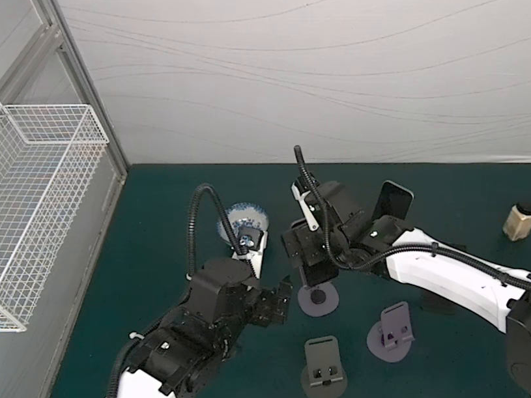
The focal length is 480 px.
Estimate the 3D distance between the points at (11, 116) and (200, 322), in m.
0.519
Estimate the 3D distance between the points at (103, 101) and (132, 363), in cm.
78.4
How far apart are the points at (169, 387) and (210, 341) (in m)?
0.074
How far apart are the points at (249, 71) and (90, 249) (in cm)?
56.1
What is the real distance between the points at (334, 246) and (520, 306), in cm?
26.7
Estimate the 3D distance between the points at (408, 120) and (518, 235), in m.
0.375
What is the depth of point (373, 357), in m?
0.917
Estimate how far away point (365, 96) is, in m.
1.119
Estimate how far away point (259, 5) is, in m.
0.937
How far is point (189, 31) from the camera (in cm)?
98.0
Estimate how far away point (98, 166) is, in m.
0.789
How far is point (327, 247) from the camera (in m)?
0.692
